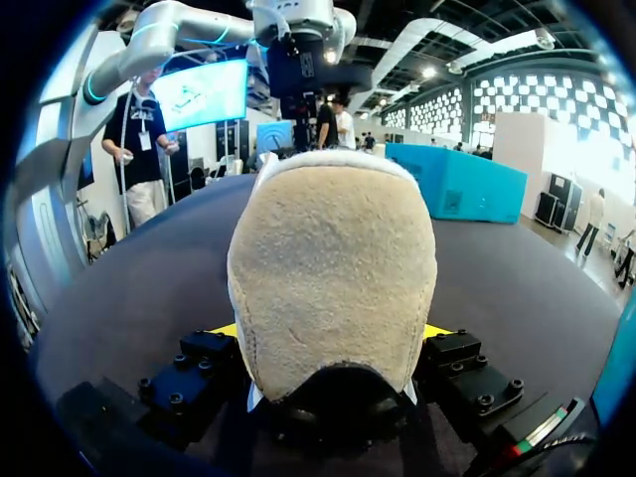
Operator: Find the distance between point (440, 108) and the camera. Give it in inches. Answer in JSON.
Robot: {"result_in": 200.1}
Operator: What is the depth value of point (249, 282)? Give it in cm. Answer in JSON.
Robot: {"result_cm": 6.1}
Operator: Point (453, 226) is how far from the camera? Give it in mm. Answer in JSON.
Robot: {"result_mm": 349}
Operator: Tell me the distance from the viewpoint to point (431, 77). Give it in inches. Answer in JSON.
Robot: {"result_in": 169.1}
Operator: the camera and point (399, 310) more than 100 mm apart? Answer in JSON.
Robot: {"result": false}
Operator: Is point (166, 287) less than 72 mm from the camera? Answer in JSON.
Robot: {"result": false}
